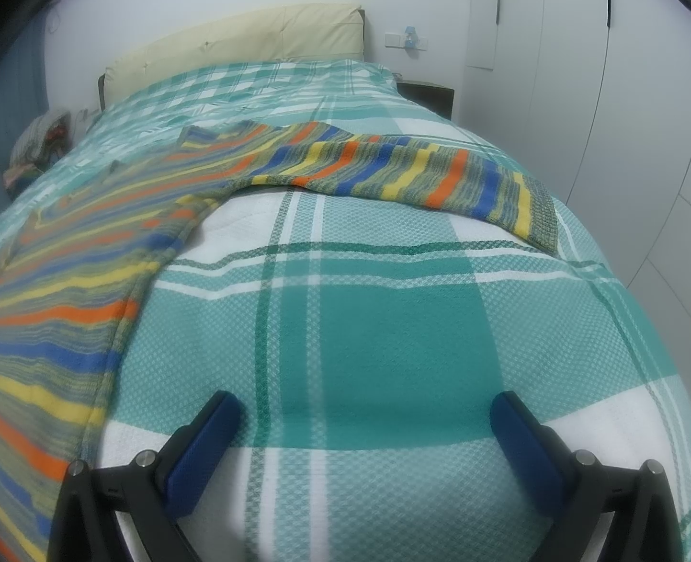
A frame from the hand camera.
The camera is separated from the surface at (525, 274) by 0.130 m.
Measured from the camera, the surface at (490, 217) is 0.161 m away.
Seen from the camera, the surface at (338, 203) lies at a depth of 0.181 m.
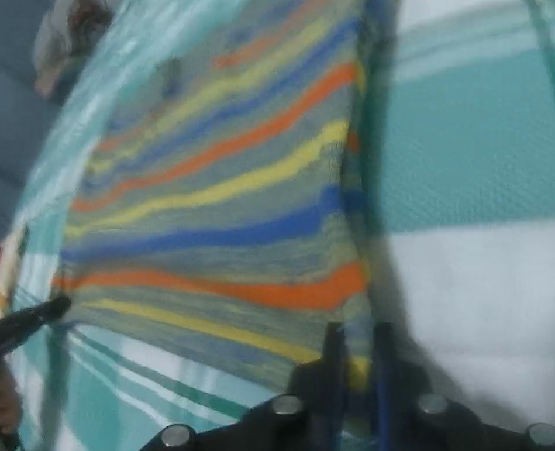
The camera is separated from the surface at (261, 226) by 0.158 m.
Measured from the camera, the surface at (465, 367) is 0.088 m away.
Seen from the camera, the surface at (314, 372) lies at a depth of 0.091 m.
